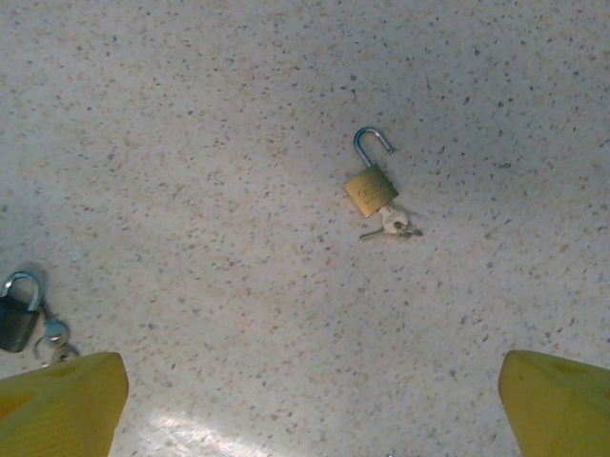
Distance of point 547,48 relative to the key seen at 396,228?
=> 14.6 centimeters.
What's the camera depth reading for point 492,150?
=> 22.7 centimeters.
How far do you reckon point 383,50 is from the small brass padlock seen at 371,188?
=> 9.3 centimeters.
